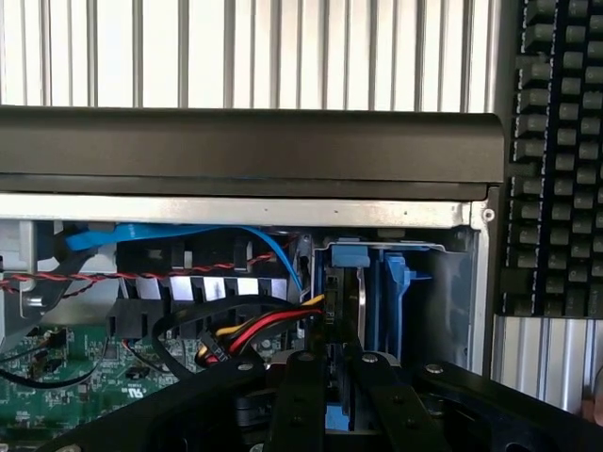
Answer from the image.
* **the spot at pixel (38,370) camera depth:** 0.311 m.
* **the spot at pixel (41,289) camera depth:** 0.168 m.
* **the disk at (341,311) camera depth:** 0.172 m.
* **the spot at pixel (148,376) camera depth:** 0.314 m.
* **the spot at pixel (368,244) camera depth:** 0.167 m.
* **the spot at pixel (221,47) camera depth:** 0.326 m.
